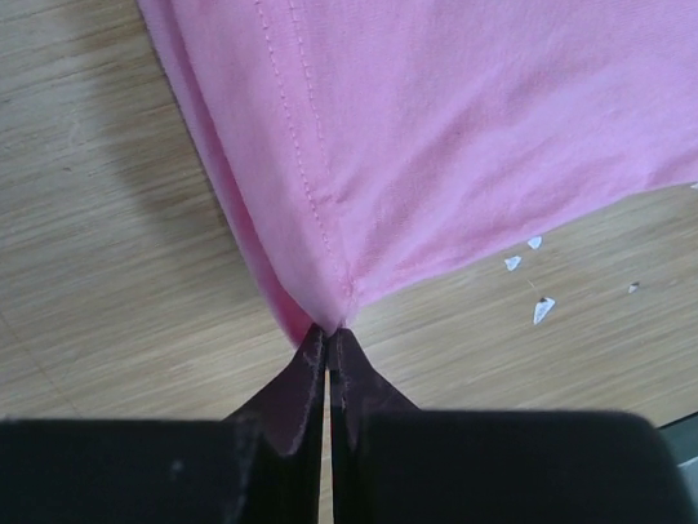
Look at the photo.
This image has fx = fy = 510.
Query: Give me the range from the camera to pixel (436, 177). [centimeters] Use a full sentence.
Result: The depth of pixel (436, 177) is 13.9 centimeters.
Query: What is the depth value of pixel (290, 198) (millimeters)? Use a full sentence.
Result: Along the camera's viewing axis, pixel (290, 198) is 129 millimeters out.
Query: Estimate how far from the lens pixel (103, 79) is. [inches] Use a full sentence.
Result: Pixel (103, 79) appears at a camera distance of 3.9 inches.
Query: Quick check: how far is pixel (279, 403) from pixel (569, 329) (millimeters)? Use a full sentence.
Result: The distance of pixel (279, 403) from pixel (569, 329) is about 183 millimeters.
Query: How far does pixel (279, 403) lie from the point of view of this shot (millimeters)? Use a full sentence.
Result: Measured from the camera, pixel (279, 403) is 86 millimeters away.
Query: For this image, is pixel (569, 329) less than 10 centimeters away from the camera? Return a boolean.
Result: false
